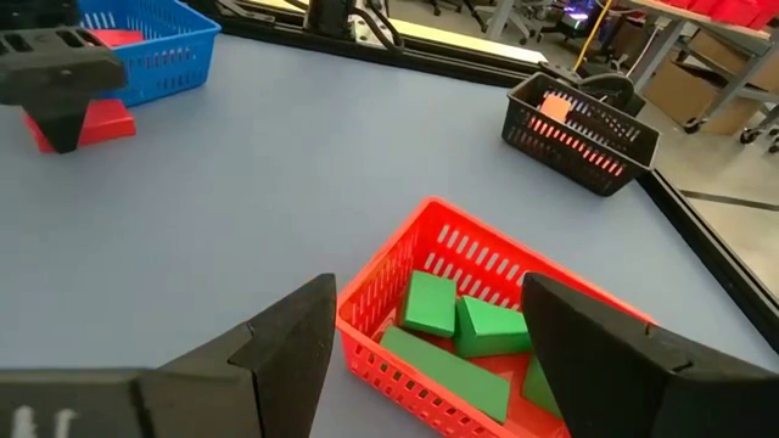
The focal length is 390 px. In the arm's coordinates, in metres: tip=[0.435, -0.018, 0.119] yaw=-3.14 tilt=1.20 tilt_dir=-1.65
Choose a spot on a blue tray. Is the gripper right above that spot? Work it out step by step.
Blue tray: at (152, 48)
Going straight down, the gripper lands: below the picture
Offset right in the picture ≈ -0.186 m
Offset up in the picture ≈ 0.240 m
Picture right, in the arm's axes = (cos(yaw), sin(yaw)) = (cos(-3.14), sin(-3.14)) = (-1.000, -0.002)
Picture up, in the arm's axes = (-sin(yaw), cos(yaw)) = (0.002, -1.000)
Move = offset right × picture right + offset up × picture up = -0.186 × (-1.000, -0.002) + 0.240 × (0.002, -1.000) = (0.186, -0.240) m
Goal = tip + move = (0.435, -0.018) + (0.186, -0.240) = (0.621, -0.258) m
Distance to move = √(0.186² + (-0.240)²) = 0.304 m
Lined up (within 0.02 m)? 0.304 ≥ 0.02, so no
